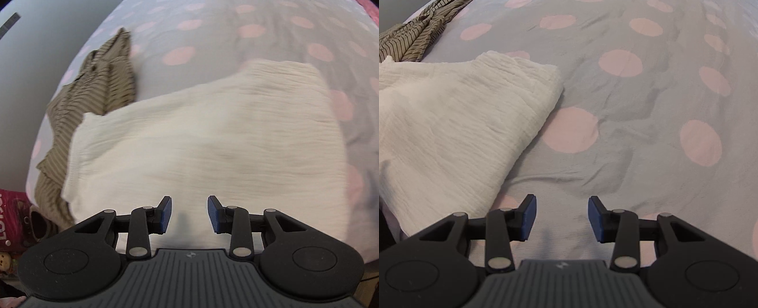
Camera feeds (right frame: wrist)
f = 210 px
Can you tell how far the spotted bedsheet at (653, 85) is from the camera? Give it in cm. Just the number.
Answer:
30.6
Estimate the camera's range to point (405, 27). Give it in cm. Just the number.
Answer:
39.7
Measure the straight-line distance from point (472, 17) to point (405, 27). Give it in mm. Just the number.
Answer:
216
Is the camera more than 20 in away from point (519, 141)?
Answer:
No.
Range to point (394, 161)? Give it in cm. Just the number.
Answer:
23.7
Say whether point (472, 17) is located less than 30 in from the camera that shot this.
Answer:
Yes.
